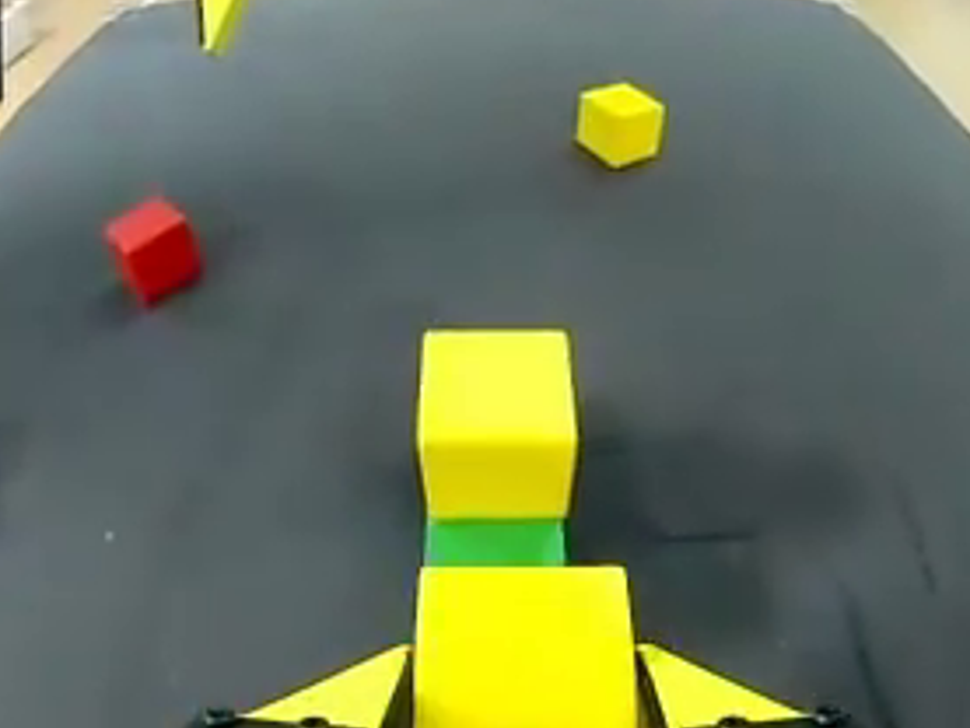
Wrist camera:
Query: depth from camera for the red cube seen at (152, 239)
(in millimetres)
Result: Approximately 269 millimetres.
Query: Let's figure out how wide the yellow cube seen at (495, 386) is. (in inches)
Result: That'd be about 1.2 inches.
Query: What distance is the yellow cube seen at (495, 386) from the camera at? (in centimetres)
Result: It's roughly 14.6 centimetres from the lens.
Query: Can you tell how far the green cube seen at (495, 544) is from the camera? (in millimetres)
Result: Somewhere near 156 millimetres.
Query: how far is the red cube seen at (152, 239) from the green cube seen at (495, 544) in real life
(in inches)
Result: My estimate is 8.4 inches.
